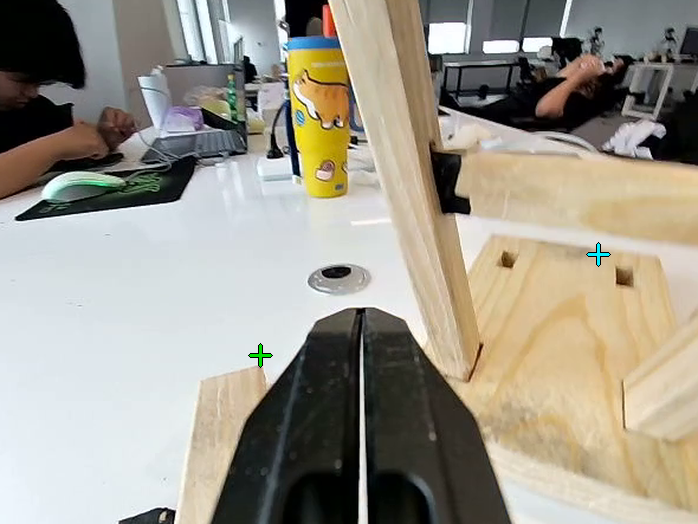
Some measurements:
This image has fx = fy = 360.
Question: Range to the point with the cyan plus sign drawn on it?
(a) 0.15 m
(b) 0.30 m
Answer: b

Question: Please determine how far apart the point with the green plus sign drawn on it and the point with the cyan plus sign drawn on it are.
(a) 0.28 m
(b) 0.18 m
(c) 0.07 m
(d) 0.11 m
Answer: a

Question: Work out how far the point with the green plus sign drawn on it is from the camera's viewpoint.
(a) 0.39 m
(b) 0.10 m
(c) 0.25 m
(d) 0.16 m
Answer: c

